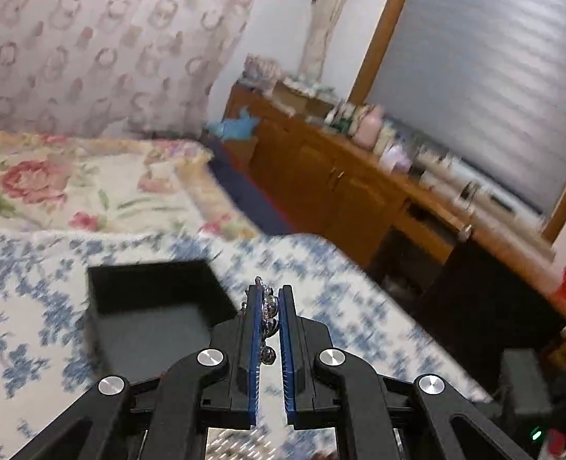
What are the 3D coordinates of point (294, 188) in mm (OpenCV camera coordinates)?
(67, -234, 1823)

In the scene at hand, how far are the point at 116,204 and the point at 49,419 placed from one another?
841 millimetres

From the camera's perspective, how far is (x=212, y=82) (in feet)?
6.64

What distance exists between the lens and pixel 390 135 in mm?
1632

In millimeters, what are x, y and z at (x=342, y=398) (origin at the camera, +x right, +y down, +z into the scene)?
(15, 41, 69)

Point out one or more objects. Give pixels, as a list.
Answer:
- beaded silver-and-blue hair comb (269, 317)

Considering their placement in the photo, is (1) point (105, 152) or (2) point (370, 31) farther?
(2) point (370, 31)

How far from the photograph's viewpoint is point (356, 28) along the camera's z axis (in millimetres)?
1858

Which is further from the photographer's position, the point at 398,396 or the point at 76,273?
the point at 76,273

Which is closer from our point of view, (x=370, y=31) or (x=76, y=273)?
(x=76, y=273)

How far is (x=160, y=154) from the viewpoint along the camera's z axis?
1274 mm

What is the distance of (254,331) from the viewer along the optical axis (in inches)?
3.65

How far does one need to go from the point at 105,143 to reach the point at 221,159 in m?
0.54

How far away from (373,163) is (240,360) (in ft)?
5.01

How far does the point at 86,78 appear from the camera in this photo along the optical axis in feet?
4.92

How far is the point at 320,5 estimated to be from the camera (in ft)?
6.08

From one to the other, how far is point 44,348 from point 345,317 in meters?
0.36

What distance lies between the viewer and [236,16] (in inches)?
71.36
